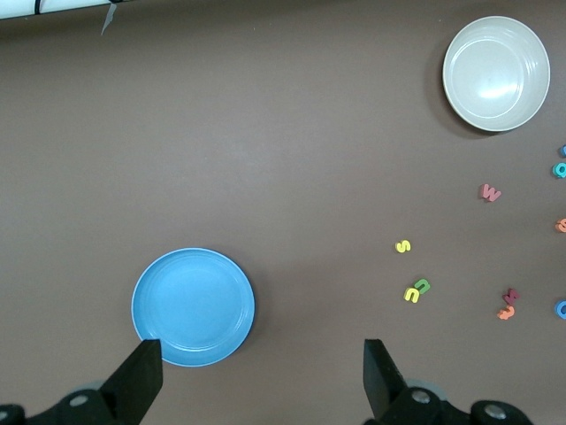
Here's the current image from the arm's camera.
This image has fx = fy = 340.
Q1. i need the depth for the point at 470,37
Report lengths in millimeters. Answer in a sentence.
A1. The depth of the point at 470,37 is 597 millimeters.

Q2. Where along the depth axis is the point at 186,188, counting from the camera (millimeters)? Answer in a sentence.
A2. The point at 186,188 lies at roughly 576 millimeters from the camera.

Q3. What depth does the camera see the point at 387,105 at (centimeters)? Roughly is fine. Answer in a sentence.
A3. The depth of the point at 387,105 is 60 centimeters.

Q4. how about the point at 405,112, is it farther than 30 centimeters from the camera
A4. Yes.

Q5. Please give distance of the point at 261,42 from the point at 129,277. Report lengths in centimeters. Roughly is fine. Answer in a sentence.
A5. Measured in 3D, the distance from the point at 261,42 to the point at 129,277 is 45 centimeters.

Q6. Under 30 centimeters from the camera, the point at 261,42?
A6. No.

